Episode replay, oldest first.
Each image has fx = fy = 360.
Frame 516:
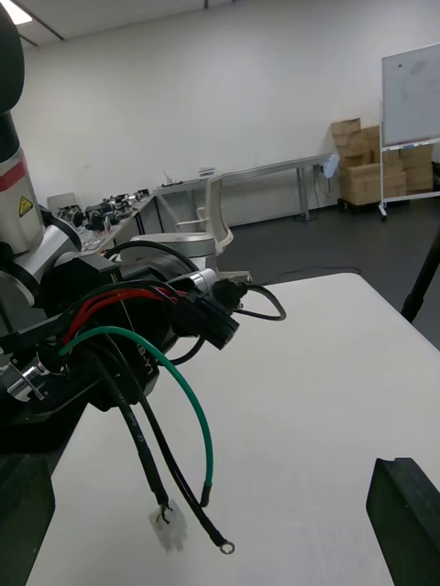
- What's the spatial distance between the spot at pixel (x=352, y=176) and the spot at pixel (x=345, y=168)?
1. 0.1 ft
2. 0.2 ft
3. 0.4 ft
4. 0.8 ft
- 4.
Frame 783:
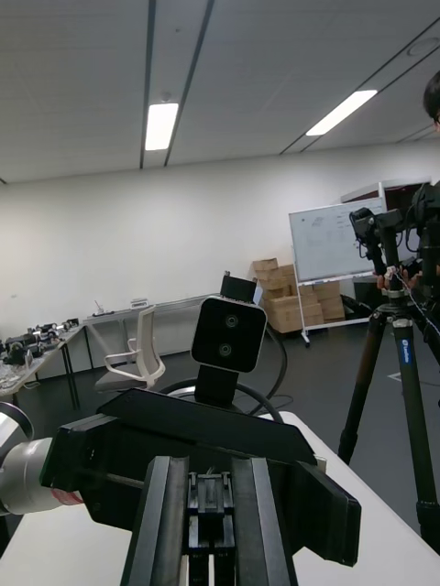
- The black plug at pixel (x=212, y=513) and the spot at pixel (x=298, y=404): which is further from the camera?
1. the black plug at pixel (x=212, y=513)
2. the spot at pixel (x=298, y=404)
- 2.
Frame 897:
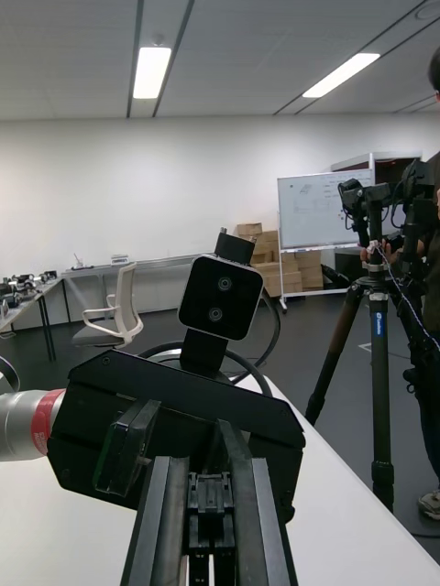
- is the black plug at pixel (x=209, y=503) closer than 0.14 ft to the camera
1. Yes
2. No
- 2.
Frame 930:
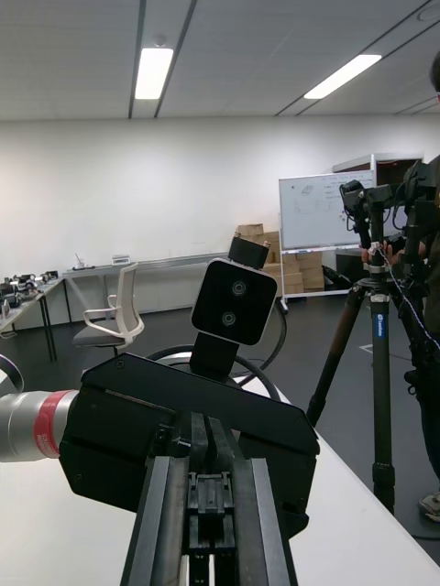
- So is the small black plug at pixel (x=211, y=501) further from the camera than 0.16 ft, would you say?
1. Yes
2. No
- 1.
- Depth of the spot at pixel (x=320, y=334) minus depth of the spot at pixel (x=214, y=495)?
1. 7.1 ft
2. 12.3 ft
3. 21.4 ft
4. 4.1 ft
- 2.
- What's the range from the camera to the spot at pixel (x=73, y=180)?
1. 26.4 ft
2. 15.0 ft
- 2.
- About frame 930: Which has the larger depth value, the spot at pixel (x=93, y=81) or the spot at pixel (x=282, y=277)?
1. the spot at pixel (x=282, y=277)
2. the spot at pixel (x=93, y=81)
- 1.
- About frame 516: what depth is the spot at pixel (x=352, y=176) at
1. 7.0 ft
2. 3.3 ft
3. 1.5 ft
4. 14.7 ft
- 4.
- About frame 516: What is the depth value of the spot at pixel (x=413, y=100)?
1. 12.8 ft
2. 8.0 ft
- 1.
